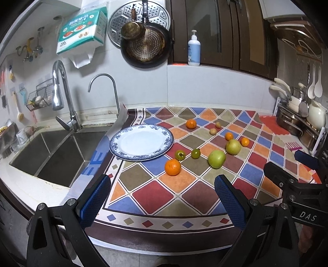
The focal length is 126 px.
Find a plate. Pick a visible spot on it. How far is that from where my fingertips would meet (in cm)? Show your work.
Where the fingertips would meet: pixel (162, 172), depth ≈ 13.1 cm
Plate: pixel (141, 158), depth ≈ 34.4 cm
Ahead = object depth - fingertip depth = 34.4 - 13.1 = 21.3 cm
Right of the fingertips ≈ -5.8 cm
Down from the fingertips ≈ 1.7 cm
Total distance = √(ahead² + right² + down²) = √(21.3² + (-5.8)² + 1.7²) = 22.1 cm
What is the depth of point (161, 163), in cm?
34.4
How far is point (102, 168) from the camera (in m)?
0.334
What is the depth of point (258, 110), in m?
0.601
